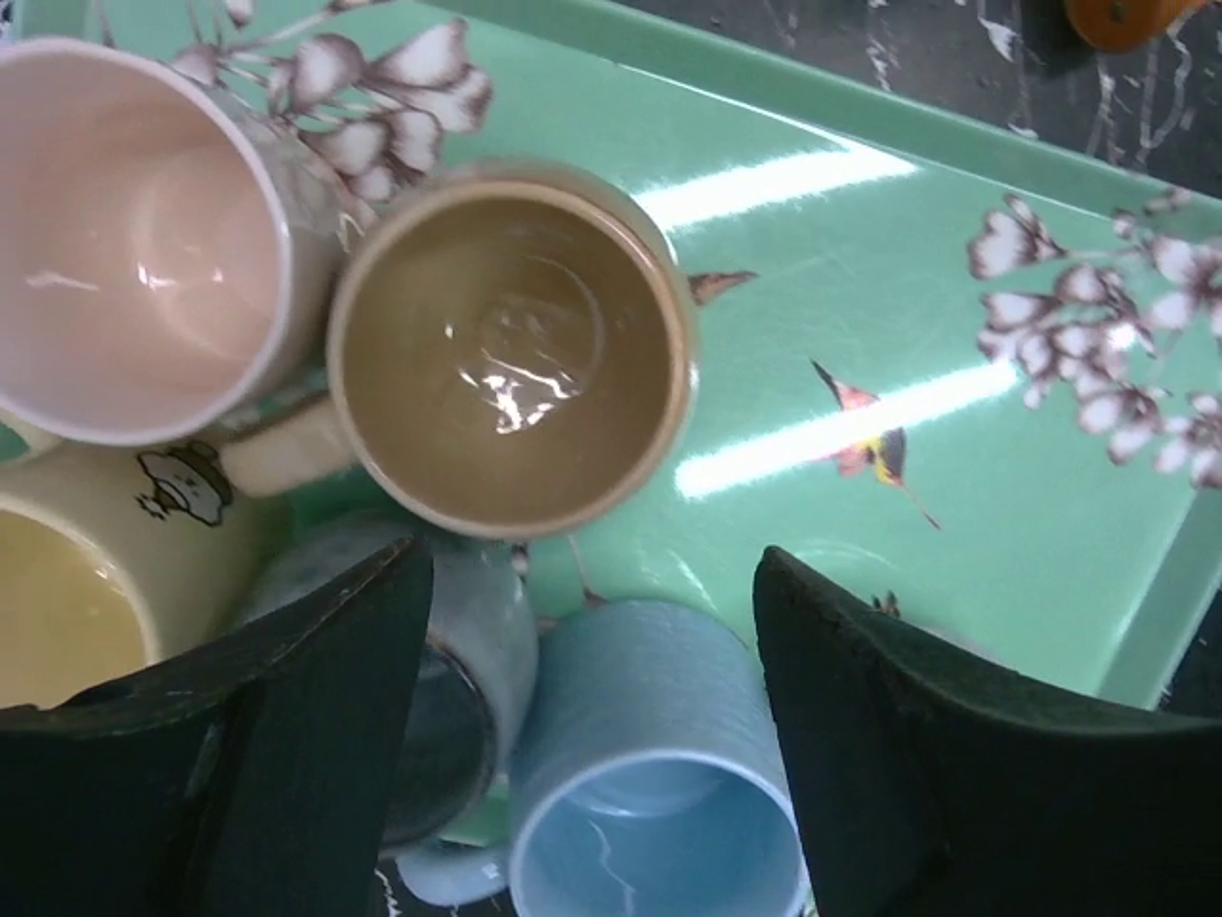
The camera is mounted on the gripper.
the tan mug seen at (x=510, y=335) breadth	8 cm
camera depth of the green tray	26 cm
